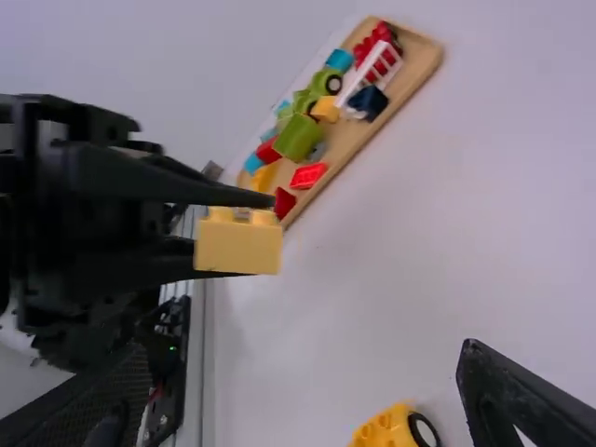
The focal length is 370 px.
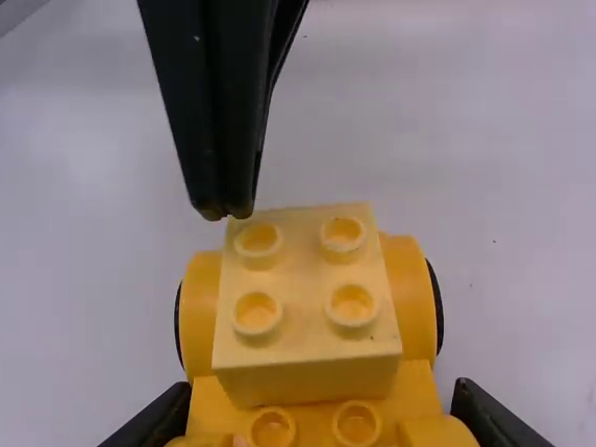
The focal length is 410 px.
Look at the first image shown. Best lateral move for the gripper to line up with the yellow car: right.
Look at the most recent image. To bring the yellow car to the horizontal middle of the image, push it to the left.
